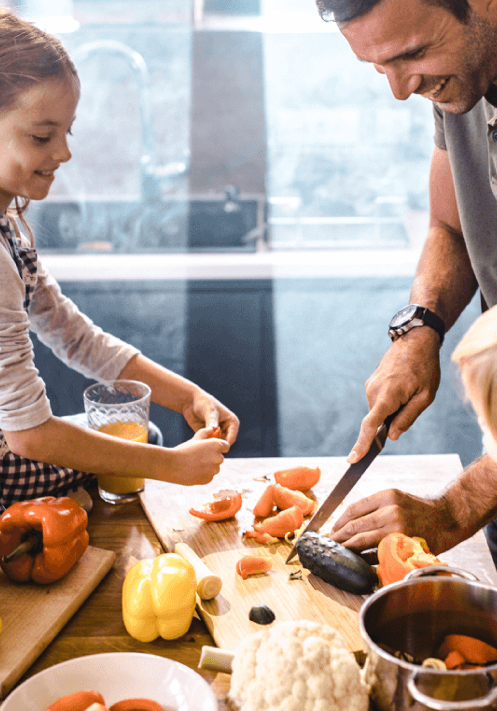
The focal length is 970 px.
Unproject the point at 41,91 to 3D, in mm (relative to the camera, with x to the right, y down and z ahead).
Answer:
(-297, -379, 1411)

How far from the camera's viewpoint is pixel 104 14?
314cm

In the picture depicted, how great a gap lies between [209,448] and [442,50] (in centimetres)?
63

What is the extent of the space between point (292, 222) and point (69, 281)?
89 centimetres

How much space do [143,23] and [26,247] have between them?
6.09ft

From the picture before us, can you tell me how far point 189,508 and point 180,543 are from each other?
0.10 metres

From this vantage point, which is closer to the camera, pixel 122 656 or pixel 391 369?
pixel 122 656

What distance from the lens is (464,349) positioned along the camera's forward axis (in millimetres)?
918

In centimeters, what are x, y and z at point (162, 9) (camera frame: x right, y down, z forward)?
(-28, -112, 315)

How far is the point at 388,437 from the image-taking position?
1431mm

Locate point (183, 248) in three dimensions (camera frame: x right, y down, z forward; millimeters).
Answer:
(-219, -363, 3290)

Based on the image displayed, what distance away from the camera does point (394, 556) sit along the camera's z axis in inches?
44.5

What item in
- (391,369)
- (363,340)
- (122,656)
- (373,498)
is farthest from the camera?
(363,340)

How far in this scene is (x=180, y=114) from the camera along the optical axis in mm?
3293

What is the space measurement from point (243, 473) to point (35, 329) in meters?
0.43

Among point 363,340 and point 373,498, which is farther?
point 363,340

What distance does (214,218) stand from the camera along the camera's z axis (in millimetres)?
3295

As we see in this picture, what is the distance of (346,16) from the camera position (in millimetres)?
1213

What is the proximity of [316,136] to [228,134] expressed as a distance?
11.8 inches

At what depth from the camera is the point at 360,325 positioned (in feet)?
9.57

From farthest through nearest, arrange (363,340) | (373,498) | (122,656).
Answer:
(363,340) → (373,498) → (122,656)

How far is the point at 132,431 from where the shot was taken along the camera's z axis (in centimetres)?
147

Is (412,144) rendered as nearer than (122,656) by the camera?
No
